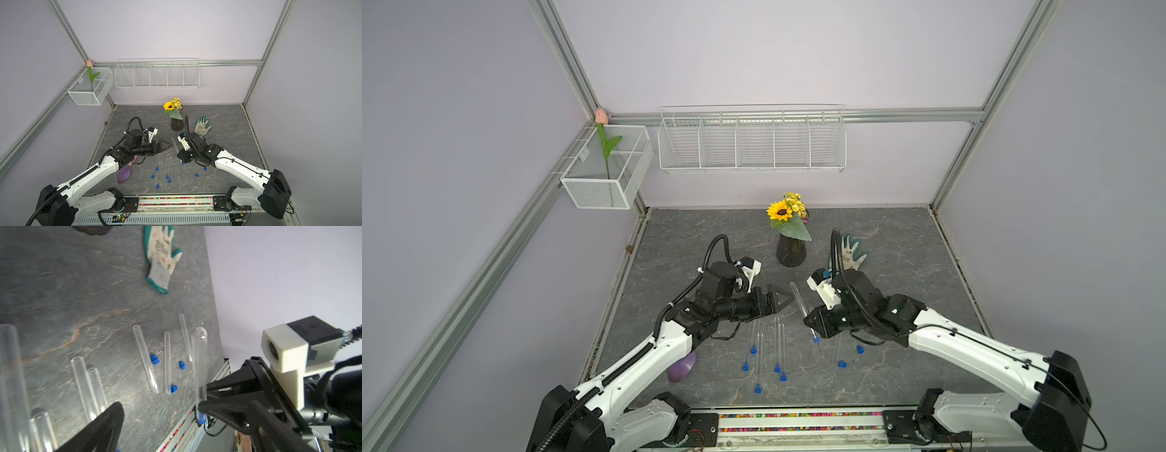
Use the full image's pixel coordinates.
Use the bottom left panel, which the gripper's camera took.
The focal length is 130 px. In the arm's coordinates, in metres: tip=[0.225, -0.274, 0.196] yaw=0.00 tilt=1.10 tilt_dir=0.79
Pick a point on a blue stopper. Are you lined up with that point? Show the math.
Blue stopper: pixel (202, 418)
Spot straight below the gripper: (90, 387)
Offset right in the picture ≈ 0.065 m
Offset up in the picture ≈ -0.027 m
Picture right, in the arm's axes = (cos(yaw), sin(yaw)) = (cos(0.00), sin(0.00)) = (1.000, 0.000)
Picture up, in the arm's axes = (-sin(yaw), cos(yaw)) = (0.000, 1.000)
Move = offset right · picture right + offset up · picture up = 0.065 · (1.000, 0.000) + (-0.027) · (0.000, 1.000) = (0.065, -0.027) m
New position = tip + move = (0.225, -0.274) + (0.065, -0.027) = (0.290, -0.301) m
Length of the move = √(0.065² + (-0.027)²) = 0.070 m
Lined up (within 0.02 m)? 0.070 ≥ 0.02, so no
